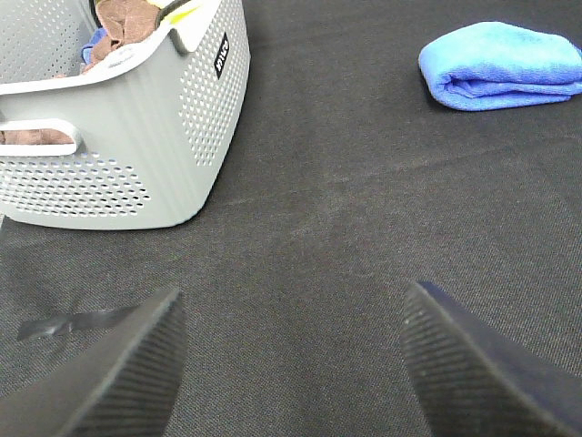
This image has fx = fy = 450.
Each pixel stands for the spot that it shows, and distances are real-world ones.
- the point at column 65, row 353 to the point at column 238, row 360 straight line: 14.7 centimetres
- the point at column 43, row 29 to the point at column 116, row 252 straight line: 30.0 centimetres
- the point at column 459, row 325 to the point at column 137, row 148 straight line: 31.2 centimetres
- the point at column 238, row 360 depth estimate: 36.0 centimetres
